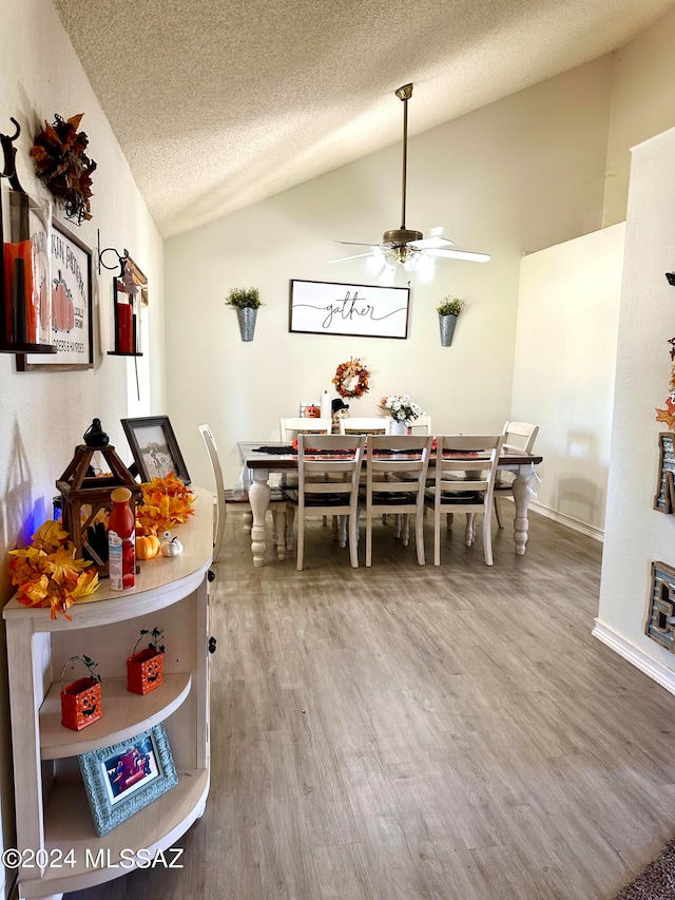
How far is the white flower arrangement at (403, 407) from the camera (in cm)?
473.4
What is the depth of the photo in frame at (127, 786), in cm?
157.8
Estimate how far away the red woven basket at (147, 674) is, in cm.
160.8
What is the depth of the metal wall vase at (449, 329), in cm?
598.0
